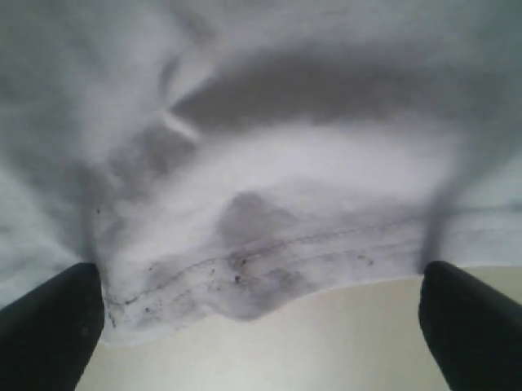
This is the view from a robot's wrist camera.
the white T-shirt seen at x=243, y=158 lateral offset relative to the gripper: 6 mm left
forward distance from the fingertips along the approach axis to the white T-shirt: 7 mm
tool-frame up/down offset to the white T-shirt: 40 mm up
